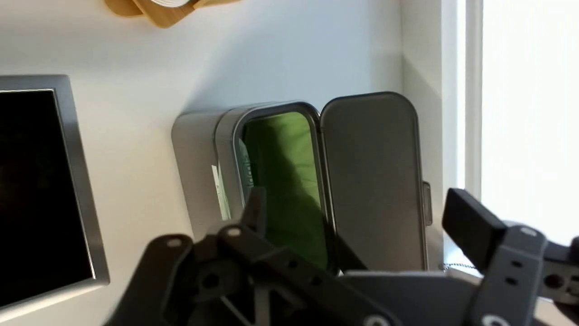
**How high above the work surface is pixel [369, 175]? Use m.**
0.280

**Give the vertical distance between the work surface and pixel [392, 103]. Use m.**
0.308

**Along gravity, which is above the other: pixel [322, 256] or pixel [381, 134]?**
pixel [381, 134]

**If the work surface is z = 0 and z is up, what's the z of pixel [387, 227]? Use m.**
0.295

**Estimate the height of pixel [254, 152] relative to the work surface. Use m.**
0.070

